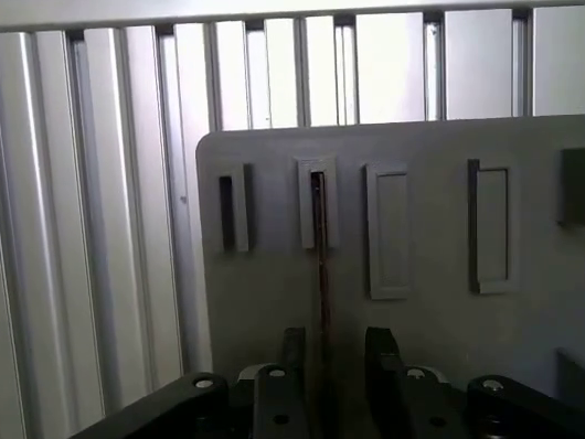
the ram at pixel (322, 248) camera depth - 19 centimeters.
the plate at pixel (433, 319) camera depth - 20 centimeters.
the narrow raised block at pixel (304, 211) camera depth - 18 centimeters.
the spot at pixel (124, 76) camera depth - 20 centimeters.
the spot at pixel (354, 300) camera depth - 19 centimeters.
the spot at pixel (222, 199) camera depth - 18 centimeters.
